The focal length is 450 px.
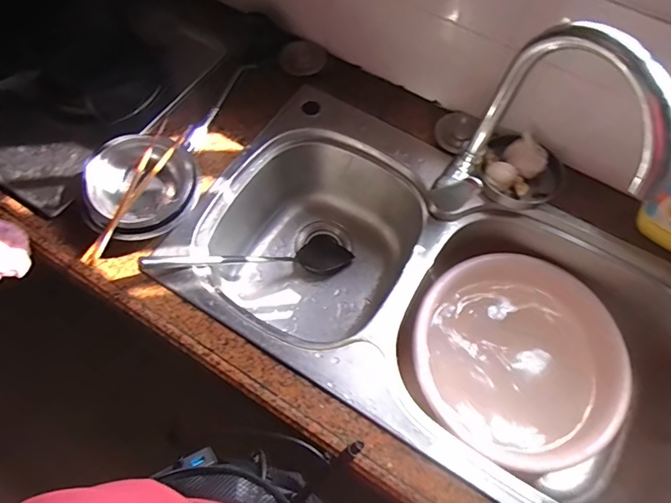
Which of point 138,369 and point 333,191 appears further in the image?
point 333,191

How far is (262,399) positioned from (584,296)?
534 mm

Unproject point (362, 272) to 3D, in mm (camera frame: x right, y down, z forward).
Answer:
(50, 37, 827)

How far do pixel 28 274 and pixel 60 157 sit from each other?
19.3 cm

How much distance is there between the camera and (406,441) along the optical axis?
1.809 feet

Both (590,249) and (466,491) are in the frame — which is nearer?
(466,491)

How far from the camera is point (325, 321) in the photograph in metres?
0.780

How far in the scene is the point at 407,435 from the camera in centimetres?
55.3

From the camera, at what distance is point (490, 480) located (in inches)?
21.69

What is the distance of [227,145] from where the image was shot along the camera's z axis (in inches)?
28.68

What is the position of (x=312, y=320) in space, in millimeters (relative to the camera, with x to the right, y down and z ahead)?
(-40, 119, 781)

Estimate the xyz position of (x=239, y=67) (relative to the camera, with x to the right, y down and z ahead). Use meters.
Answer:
(-0.162, -0.311, 0.768)

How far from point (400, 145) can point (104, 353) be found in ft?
1.768

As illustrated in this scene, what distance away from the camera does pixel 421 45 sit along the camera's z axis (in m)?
0.964

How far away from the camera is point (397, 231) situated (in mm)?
819

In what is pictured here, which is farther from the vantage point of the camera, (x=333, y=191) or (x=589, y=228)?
(x=333, y=191)

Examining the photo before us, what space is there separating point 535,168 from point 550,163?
2.5 cm

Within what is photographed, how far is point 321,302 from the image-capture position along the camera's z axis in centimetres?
79.6

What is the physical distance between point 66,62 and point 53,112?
0.098 m

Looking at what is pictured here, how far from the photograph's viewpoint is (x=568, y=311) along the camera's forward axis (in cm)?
75.1

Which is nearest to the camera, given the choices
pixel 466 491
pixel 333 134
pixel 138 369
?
pixel 466 491

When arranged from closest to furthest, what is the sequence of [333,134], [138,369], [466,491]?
1. [466,491]
2. [138,369]
3. [333,134]

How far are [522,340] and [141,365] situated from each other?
0.613 metres
